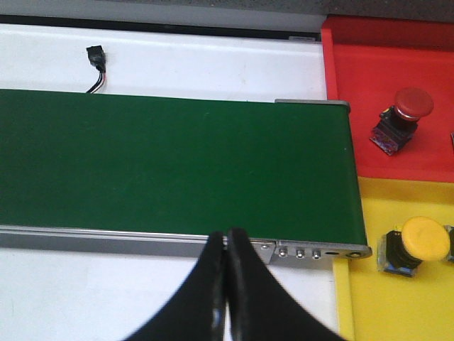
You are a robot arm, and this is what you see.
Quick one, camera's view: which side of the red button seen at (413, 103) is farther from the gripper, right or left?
Right
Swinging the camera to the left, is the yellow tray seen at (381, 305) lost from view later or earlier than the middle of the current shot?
Earlier
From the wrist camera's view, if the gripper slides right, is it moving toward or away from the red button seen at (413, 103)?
Toward
